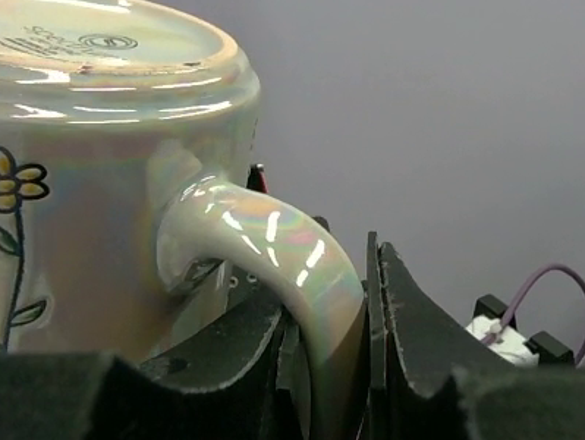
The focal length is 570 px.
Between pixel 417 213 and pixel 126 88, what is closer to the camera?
pixel 126 88

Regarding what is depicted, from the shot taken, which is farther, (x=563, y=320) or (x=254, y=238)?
(x=563, y=320)

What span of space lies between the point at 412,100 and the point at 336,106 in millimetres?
100

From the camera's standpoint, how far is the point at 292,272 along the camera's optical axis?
0.319 ft

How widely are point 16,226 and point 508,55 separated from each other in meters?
0.712

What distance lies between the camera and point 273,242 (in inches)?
3.87

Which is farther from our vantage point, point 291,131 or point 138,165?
point 291,131

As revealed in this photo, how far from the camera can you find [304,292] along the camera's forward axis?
9.7cm

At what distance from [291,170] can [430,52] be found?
240mm

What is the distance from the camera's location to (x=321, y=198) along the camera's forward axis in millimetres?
769

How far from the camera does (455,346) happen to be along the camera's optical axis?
0.079m

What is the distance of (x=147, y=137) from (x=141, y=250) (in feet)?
0.071

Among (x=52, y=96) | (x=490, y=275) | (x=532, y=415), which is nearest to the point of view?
(x=532, y=415)

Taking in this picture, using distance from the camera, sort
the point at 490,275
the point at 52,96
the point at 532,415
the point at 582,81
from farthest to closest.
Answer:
the point at 490,275, the point at 582,81, the point at 52,96, the point at 532,415

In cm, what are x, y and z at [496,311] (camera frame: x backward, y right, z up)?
(-49.6, 18.2, -8.2)

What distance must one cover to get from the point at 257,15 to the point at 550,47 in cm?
38.1

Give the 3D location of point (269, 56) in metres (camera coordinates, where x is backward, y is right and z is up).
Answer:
(-0.743, -0.029, 0.213)

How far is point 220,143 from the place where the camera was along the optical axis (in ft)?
0.344

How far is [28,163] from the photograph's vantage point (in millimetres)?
92

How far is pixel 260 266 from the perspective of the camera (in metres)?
0.098

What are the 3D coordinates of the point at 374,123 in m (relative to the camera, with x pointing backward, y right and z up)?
(-0.740, 0.108, 0.126)

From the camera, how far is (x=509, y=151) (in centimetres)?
72.1
